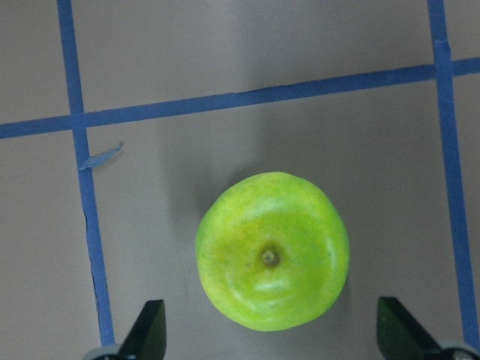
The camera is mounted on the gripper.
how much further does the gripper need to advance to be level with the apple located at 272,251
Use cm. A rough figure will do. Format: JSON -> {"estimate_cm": 1}
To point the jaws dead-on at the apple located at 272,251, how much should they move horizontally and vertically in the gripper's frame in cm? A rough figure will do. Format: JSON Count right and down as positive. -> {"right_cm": 0, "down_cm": -2}
